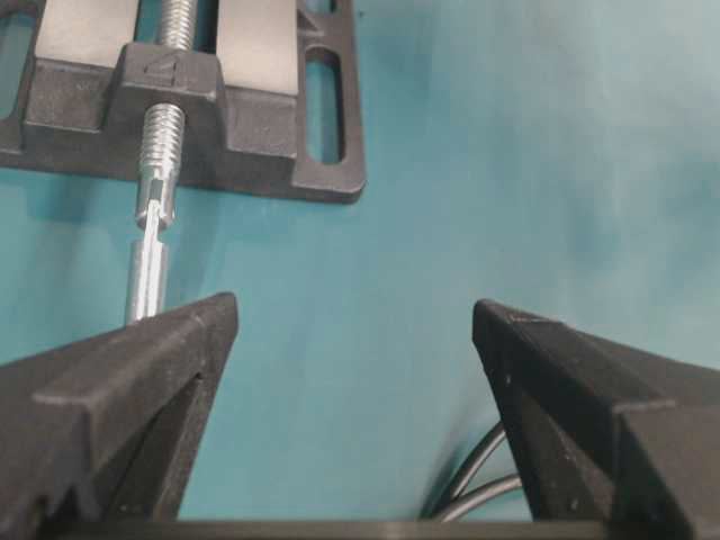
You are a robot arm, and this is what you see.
sensor-to-pixel column 645, row 178 distance ... 14.4 inches
shallower of pixel column 60, row 81 and pixel column 671, row 131 ... pixel column 60, row 81
depth reading for pixel column 245, row 376 ... 10.0 inches
pixel column 626, row 124 depth value ... 15.1 inches
